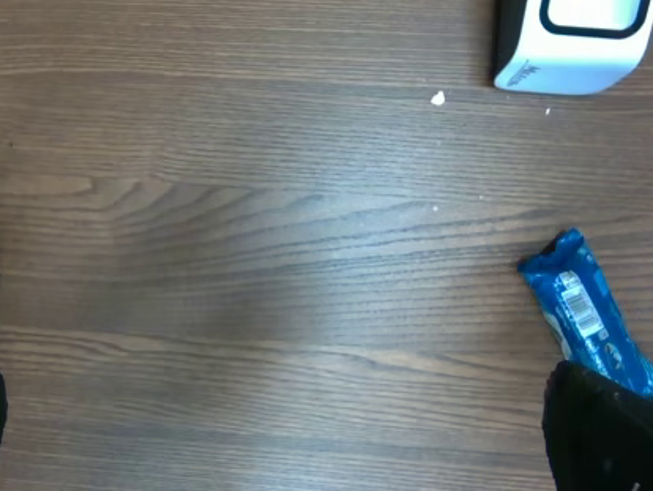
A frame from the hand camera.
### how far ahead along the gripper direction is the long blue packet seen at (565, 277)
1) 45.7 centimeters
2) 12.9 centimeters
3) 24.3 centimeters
3

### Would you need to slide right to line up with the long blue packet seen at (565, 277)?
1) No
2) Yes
2

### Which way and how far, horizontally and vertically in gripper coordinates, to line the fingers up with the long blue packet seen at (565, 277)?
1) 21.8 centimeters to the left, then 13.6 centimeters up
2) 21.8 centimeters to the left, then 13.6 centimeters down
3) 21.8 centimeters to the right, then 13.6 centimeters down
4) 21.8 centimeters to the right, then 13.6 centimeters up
3

